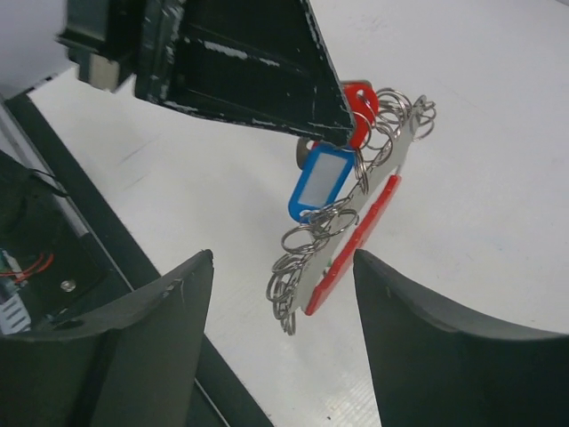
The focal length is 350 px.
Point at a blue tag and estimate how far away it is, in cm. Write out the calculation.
Location: (329, 165)
Edge pixels: (301, 175), (338, 192)
Apparent span = sqrt((338 - 301)^2 + (192 - 175)^2) = 41 px
True span: about 2.0 cm
Distance = focal length * true span / apparent span = 350 * 2.0 / 41 = 17.1 cm
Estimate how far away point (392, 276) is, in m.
0.112
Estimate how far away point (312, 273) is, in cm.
16.2
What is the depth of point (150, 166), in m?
0.452
